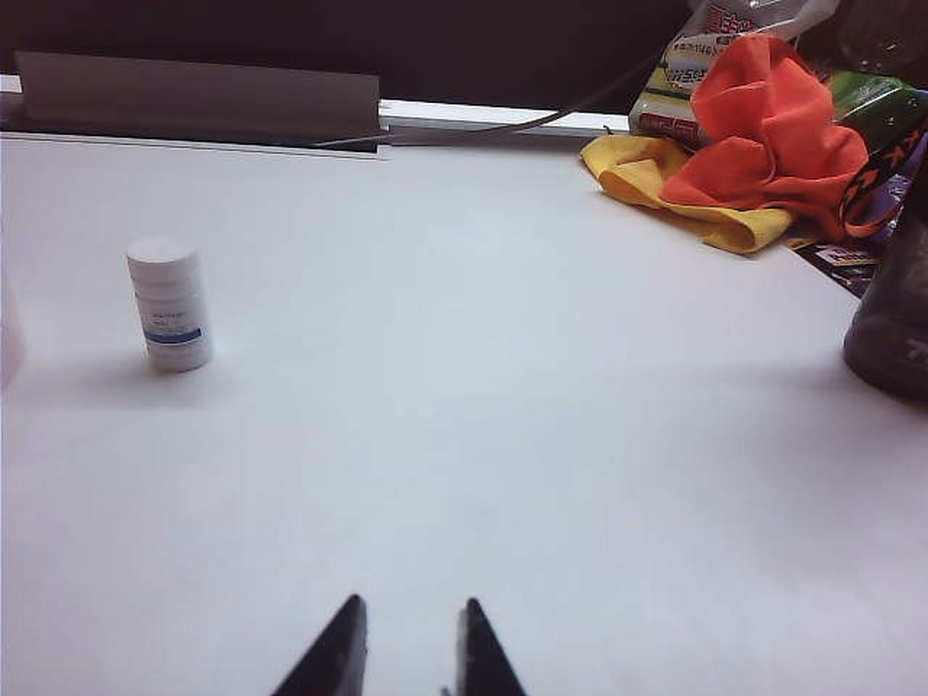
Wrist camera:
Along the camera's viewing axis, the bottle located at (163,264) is 32 centimeters out.
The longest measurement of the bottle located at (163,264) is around 7 centimeters.
